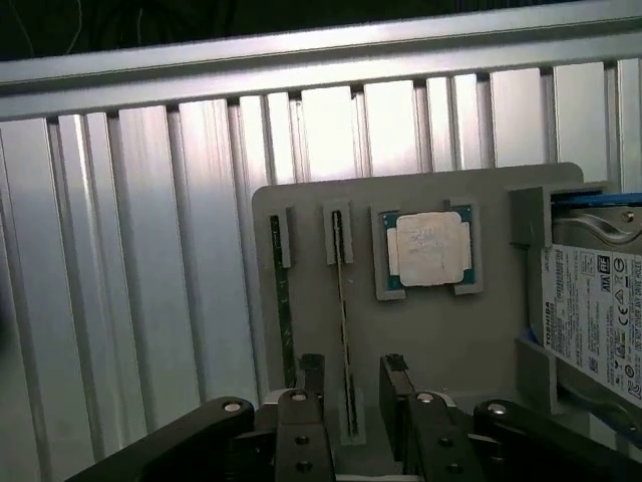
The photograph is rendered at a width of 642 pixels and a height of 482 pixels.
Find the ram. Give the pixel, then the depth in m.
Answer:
(344,301), 0.245 m

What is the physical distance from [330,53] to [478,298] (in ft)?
0.592

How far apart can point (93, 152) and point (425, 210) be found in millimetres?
219

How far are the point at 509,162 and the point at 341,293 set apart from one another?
13.6 centimetres

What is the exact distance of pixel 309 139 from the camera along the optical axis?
0.254 m

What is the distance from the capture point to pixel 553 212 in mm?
211

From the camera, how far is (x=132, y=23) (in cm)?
99.5

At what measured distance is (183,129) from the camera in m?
0.257

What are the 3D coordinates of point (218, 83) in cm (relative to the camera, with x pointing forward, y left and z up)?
(25.3, 6.6, 10.4)

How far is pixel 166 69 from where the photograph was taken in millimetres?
252

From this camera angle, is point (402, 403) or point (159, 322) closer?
point (402, 403)

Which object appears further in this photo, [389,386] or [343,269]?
[343,269]

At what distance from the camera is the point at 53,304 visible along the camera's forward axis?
265 mm

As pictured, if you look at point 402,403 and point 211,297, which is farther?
point 211,297

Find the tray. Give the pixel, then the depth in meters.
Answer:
(432, 341), 0.249 meters

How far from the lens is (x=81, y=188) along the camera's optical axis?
0.261 m

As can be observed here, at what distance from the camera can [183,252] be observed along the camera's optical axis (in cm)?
26.3

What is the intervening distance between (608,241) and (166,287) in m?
0.248

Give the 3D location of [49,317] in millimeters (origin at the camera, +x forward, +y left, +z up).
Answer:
(266, 184, -49)
